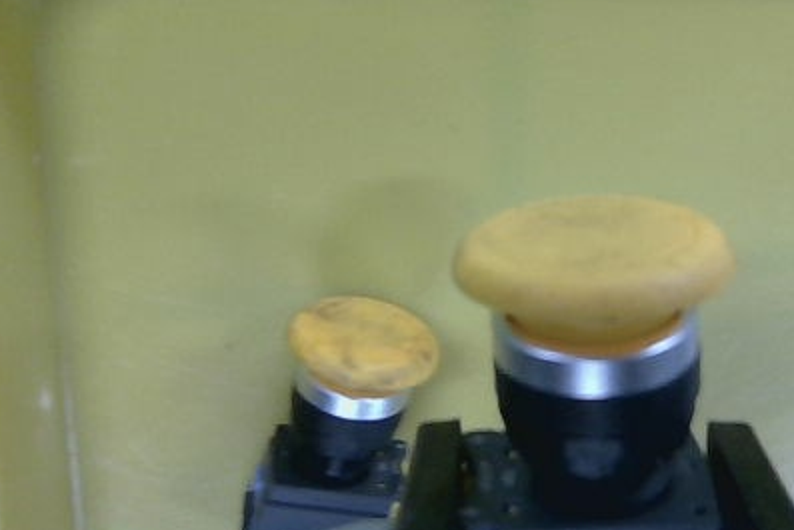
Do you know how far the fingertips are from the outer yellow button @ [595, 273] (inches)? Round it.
2 in
